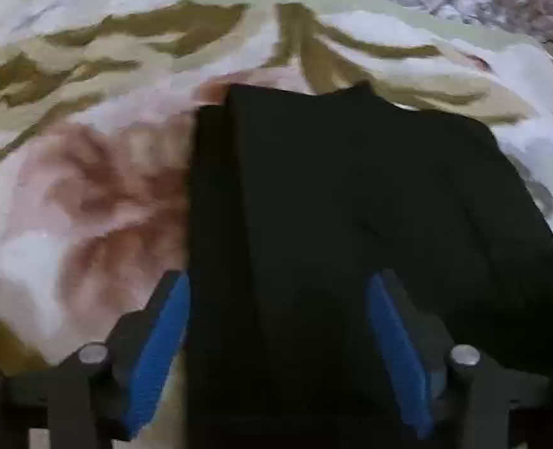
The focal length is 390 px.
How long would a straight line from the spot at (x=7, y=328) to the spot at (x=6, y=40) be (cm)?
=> Approximately 19.3 cm.
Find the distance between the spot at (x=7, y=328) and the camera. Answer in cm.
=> Approximately 12.5 cm.
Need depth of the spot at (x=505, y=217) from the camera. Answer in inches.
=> Approximately 7.4 in.
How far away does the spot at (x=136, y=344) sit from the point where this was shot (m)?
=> Approximately 0.082 m.
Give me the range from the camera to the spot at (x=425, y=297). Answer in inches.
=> Approximately 6.1 in.
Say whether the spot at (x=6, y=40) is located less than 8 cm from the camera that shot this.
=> Nope.
